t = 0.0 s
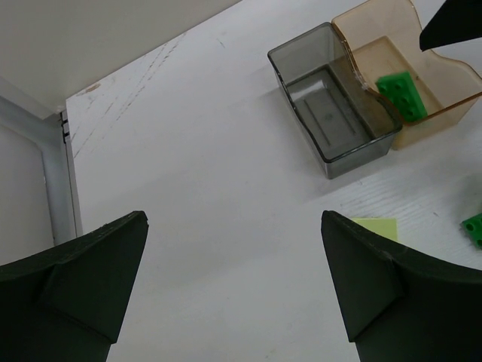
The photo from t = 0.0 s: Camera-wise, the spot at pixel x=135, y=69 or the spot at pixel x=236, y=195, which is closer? the spot at pixel x=236, y=195
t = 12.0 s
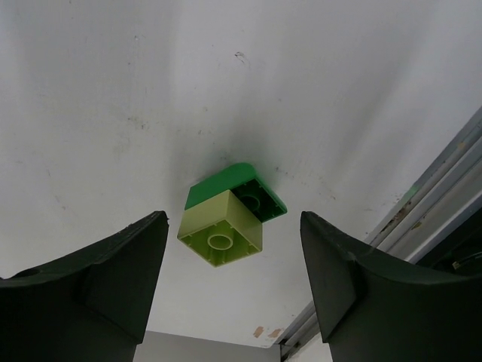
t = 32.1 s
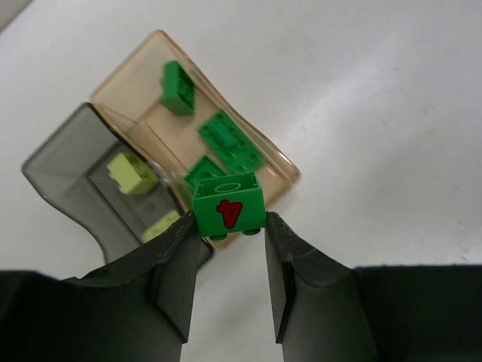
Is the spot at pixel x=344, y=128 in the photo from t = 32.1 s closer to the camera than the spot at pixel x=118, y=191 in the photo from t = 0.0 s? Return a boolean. true
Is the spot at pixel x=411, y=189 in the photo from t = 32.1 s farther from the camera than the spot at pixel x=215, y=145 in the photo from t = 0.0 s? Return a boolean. false
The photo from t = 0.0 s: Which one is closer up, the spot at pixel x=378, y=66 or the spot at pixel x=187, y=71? the spot at pixel x=378, y=66
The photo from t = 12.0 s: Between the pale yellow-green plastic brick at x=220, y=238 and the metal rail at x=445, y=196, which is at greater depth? the metal rail
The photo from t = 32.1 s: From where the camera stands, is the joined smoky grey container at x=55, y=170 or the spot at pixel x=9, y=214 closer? the joined smoky grey container at x=55, y=170
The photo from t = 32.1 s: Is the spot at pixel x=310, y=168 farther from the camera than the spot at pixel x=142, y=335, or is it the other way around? the spot at pixel x=310, y=168
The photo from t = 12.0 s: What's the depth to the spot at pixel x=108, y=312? 8.7 centimeters
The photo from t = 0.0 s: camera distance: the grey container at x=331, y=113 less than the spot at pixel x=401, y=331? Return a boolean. false
